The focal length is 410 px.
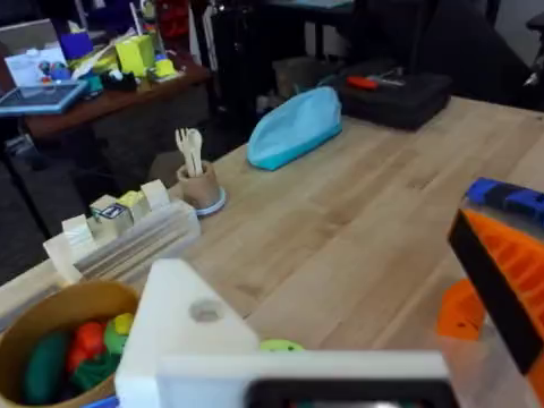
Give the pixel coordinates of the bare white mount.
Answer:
(180, 328)

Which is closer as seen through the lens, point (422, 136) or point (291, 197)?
point (291, 197)

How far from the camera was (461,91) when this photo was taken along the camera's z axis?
172.8cm

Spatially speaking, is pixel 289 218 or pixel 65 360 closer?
pixel 65 360

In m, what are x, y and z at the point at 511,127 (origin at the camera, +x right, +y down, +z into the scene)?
(0.453, -0.145, 0.799)

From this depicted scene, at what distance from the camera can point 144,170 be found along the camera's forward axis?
2505 millimetres

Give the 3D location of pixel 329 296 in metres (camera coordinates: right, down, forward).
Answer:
(0.069, 0.113, 0.505)

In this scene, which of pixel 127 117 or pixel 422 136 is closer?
pixel 422 136

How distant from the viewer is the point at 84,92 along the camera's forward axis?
1.468m

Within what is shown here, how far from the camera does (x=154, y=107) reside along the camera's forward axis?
332.3 cm

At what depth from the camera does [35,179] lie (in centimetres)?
260.7

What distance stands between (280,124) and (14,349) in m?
0.525

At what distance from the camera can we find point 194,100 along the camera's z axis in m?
3.340

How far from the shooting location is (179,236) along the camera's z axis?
0.600 m

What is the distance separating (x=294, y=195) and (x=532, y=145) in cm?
43.1

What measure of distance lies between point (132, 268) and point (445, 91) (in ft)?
2.321

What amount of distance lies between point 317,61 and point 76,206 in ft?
5.335

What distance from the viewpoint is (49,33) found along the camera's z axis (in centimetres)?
166.0
